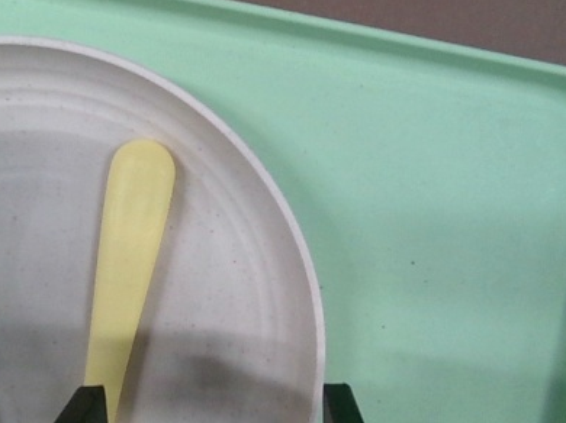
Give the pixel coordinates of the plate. x=235, y=333
